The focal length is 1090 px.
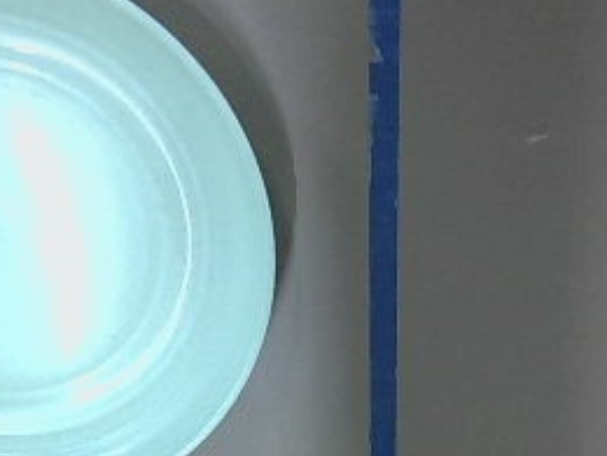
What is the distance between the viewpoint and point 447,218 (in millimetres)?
377

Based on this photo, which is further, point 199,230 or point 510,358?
point 510,358

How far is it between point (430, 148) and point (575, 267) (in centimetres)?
6.7

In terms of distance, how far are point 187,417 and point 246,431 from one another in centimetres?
3.3

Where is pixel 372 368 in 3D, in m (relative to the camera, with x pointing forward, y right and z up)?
(0.394, 0.025, -0.051)

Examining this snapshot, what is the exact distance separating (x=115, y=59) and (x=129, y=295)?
8.1 centimetres

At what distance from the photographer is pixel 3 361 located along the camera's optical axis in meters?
0.39

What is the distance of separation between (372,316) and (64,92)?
13.0 centimetres

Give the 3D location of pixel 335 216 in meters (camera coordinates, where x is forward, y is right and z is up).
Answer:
(0.376, 0.011, 0.004)

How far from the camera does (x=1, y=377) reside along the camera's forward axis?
0.39 metres

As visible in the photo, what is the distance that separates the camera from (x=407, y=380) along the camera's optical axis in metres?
0.40

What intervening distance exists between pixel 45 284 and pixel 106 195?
0.04 meters

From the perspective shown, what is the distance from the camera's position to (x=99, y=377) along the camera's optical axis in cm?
38.5

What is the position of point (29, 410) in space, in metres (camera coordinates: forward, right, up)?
(0.389, -0.099, -0.066)

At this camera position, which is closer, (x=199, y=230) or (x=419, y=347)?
(x=199, y=230)

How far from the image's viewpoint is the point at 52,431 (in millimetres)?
389

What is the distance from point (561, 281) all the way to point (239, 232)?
0.12m

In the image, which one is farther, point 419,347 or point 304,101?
point 419,347

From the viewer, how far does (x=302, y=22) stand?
14.01 inches

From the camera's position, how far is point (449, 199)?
374 millimetres

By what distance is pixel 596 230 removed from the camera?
14.89 inches
